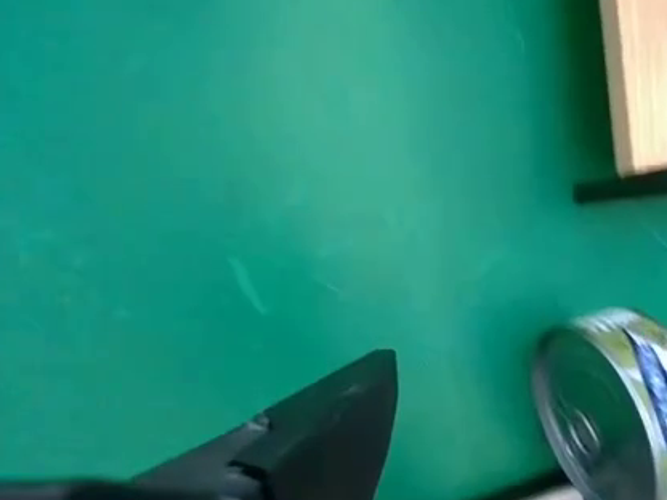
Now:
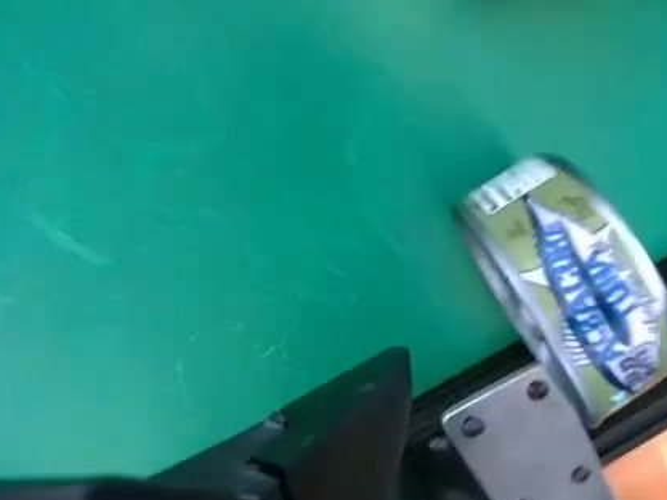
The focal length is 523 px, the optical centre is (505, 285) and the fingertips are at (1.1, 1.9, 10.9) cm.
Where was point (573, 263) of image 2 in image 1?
[659, 370]
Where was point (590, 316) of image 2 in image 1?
out of view
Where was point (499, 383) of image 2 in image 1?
out of view
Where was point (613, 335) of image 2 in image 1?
out of view
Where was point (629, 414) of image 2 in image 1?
out of view
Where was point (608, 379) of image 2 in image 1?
out of view
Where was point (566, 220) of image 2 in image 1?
[653, 344]
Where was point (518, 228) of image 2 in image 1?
[621, 343]
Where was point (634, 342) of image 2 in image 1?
out of view
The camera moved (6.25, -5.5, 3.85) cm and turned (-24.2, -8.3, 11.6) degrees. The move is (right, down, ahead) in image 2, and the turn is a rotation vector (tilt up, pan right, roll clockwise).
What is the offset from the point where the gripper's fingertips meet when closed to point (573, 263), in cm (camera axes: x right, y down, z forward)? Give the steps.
In image 1: (659, 370)
Lens distortion: small
Corrected for the turn = (659, 370) rotated by (24.2, 8.3, -11.6) degrees = (745, 100)
Shift in x = 745 - 573 = 172 px
Pixels from centre = 745 - 505 = 240 px
Depth = (focal length · move right - pixels from centre · move ahead) / shift = (523 · 6.25 - 240 · 3.85) / 172 = (3268.75 - 924) / 172 = 2344.75 / 172 = 13.6 cm
Right of the camera = (x - centre x) · depth / focal length = (573 - 505) · 13.6 / 523 = 1.8 cm
Down from the camera = (y - centre y) · depth / focal length = (263 - 285) · 13.6 / 523 = -0.6 cm
From the fingertips = (right, down, depth) - fingertips = (1.8, -0.6, 13.6) - (1.1, 1.9, 10.9) = (0.7, -2.5, 2.7) cm
Is that point where the fingertips would close? no
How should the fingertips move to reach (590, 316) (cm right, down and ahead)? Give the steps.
In image 1: out of view, so can't triangulate
Estimated depth ≈ 13.4 cm
Right of the camera = (x - centre x) · depth / focal length = (590 - 505) · 13.4 / 523 = 2.2 cm
Down from the camera = (y - centre y) · depth / focal length = (316 - 285) · 13.4 / 523 = 0.8 cm
From the fingertips = (right, down, depth) - fingertips = (2.2, 0.8, 13.4) - (1.1, 1.9, 10.9) = (1.1, -1.1, 2.5) cm
Is that point where the fingertips would close? no
